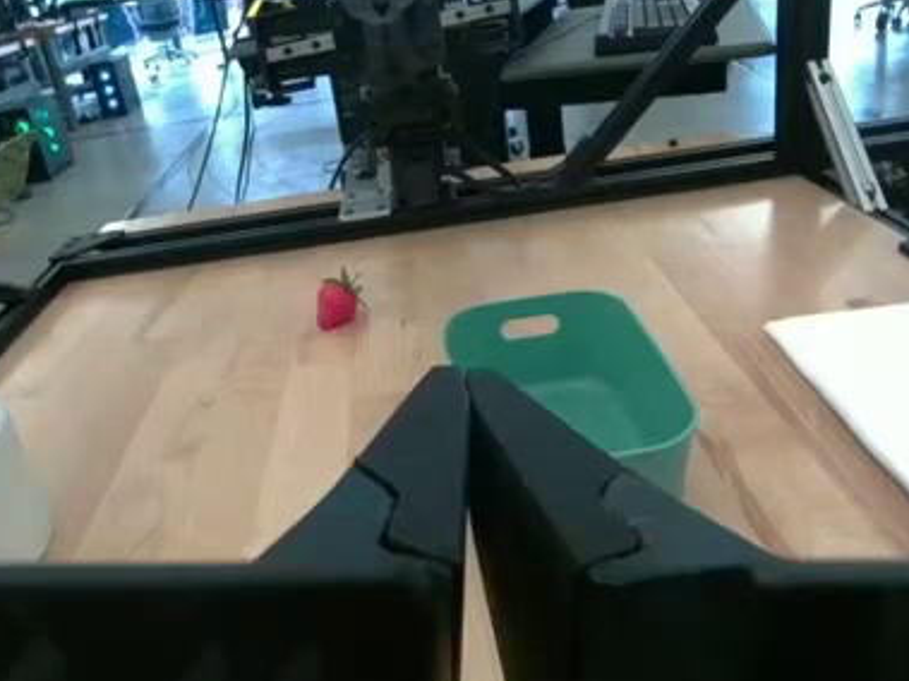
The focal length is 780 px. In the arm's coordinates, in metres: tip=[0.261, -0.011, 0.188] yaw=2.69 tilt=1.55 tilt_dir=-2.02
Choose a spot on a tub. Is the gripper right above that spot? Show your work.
Tub: pixel (572, 375)
Where the gripper would land: below the image
Offset right in the image ≈ 0.065 m
Offset up in the image ≈ 0.306 m
Image right, in the arm's axes = (cos(yaw), sin(yaw)) = (cos(2.69), sin(2.69)) = (-0.900, 0.436)
Image up, in the arm's axes = (-sin(yaw), cos(yaw)) = (-0.436, -0.900)
Move = offset right * image right + offset up * image up = 0.065 * (-0.900, 0.436) + 0.306 * (-0.436, -0.900) = (-0.192, -0.247) m
Goal = tip + move = (0.261, -0.011) + (-0.192, -0.247) = (0.069, -0.258) m
Distance to move = sqrt((-0.192)^2 + (-0.247)^2) = 0.313 m
Lined up (within 0.02 m)? 0.313 >= 0.02, so no
